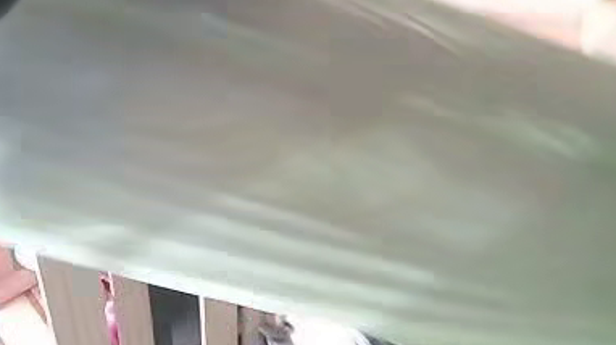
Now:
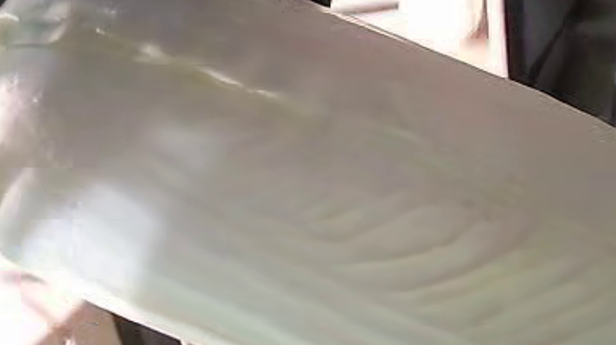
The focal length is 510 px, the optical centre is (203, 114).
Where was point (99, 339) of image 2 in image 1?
hidden
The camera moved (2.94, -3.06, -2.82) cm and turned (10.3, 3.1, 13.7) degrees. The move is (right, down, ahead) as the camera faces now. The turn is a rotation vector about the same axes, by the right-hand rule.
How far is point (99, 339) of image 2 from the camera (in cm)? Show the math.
Match in image 1: hidden, so can't triangulate
Estimated depth ~ 55.6 cm
